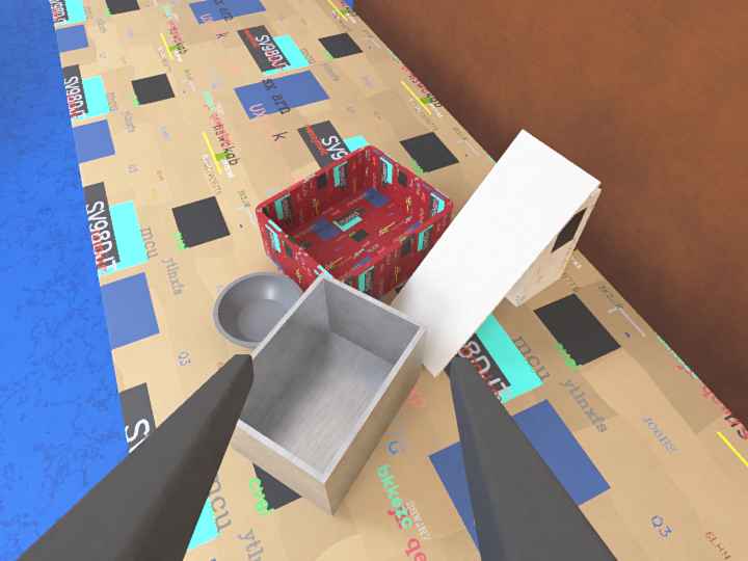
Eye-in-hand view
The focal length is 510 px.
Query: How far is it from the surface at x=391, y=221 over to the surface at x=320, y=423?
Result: roughly 26.9 cm
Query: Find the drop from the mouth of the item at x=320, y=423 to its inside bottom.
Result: roughly 9.0 cm
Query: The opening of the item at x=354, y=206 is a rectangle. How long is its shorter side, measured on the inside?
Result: roughly 13.6 cm
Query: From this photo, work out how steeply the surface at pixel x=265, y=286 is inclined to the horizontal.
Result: roughly 54 deg
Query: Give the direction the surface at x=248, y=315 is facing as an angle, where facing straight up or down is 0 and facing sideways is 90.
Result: roughly 0 deg
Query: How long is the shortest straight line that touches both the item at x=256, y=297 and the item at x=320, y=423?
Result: roughly 1.6 cm
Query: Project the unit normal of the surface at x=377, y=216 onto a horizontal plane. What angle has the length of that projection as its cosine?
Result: roughly 90 deg
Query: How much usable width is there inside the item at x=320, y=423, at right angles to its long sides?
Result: roughly 10.1 cm
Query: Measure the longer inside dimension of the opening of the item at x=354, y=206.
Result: roughly 16.1 cm
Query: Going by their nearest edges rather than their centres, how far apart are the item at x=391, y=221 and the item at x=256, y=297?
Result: roughly 1.0 cm
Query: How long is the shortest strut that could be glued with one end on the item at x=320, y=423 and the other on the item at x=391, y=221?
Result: roughly 1.0 cm
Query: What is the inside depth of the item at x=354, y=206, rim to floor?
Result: roughly 6.0 cm
